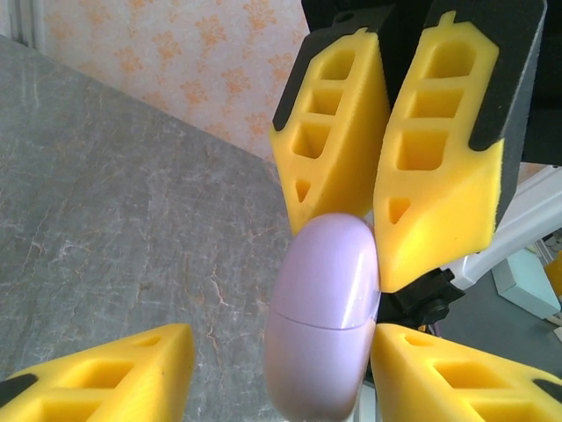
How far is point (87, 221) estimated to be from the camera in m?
0.429

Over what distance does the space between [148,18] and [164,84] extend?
0.119 metres

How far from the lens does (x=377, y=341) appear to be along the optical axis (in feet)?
0.275

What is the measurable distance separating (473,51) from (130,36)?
0.712 m

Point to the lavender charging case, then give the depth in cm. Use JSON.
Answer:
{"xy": [325, 316], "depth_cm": 7.1}

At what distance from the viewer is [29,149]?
0.468m

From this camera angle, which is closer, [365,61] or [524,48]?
[524,48]

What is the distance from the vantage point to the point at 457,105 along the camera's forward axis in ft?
0.262

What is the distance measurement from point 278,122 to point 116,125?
1.821ft

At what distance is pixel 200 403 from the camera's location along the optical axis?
1.110 ft

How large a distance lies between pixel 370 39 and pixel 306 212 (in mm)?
54

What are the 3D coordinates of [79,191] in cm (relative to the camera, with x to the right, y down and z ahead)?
(-26.2, -2.7, 45.5)

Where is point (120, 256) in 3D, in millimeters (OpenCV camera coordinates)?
(-188, 54, 414)

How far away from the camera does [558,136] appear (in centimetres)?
11.3

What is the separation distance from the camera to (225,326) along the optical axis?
1.332ft

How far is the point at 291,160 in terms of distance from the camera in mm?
99

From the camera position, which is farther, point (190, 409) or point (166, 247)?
point (166, 247)

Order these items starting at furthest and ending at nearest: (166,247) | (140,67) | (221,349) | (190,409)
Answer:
(140,67) → (166,247) → (221,349) → (190,409)
